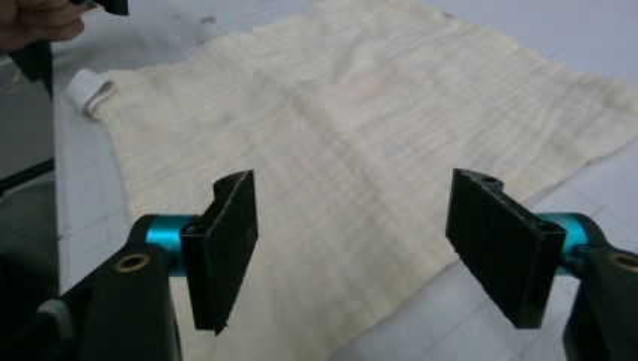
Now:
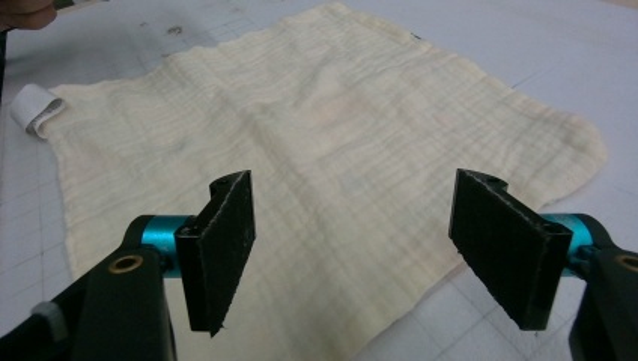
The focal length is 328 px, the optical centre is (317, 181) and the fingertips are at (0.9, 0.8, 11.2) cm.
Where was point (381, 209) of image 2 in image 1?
[424, 170]
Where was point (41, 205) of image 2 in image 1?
[100, 176]
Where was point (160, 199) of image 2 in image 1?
[211, 167]
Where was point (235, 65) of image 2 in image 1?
[270, 48]
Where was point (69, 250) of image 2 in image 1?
[132, 213]
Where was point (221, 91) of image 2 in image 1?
[260, 70]
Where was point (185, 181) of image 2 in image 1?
[233, 150]
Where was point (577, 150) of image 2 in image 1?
[619, 111]
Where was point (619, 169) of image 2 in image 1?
out of view
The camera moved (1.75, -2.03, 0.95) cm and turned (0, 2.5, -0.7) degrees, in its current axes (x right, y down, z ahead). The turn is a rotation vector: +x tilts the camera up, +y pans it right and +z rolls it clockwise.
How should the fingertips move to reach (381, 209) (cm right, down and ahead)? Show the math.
Same point in image 1: (424, 170)
Lens distortion: small
Corrected for the turn = (424, 170) rotated by (0, -2.5, 0.7) degrees = (409, 171)
Parallax in y = 171 - 209 = -38 px
Pixels from centre = 171 - 181 = -10 px
Depth = (focal length * move down - pixels from centre * move ahead) / parallax = (328 * (-2.03) - (-10) * 0.95) / (-38) = (-665.84 - (-9.5)) / (-38) = -656.34 / (-38) = 17.3 cm
Right of the camera = (x - centre x) * depth / focal length = (381 - 317) * 17.3 / 328 = 3.4 cm
Down from the camera = (y - centre y) * depth / focal length = (209 - 181) * 17.3 / 328 = 1.5 cm
From the fingertips = (right, down, depth) - fingertips = (3.4, 1.5, 17.3) - (0.9, 0.8, 11.2) = (2.5, 0.7, 6.1) cm
Between the fingers? no
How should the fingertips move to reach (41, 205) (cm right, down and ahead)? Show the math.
Same point in image 1: (100, 176)
Lens distortion: small
Corrected for the turn = (100, 176) rotated by (0, -2.5, 0.7) degrees = (79, 173)
Parallax in x = 79 - 41 = 38 px
Pixels from centre = 79 - 317 = -238 px
Depth = (focal length * move right - pixels from centre * move ahead) / parallax = (328 * 1.75 - (-238) * 0.95) / 38 = (574 - (-226.1)) / 38 = 800.1 / 38 = 21.1 cm
Right of the camera: about -18.0 cm
Down from the camera: about 1.6 cm
From the fingertips = (right, down, depth) - fingertips = (-18.0, 1.6, 21.1) - (0.9, 0.8, 11.2) = (-18.9, 0.8, 9.9) cm
Between the fingers? no
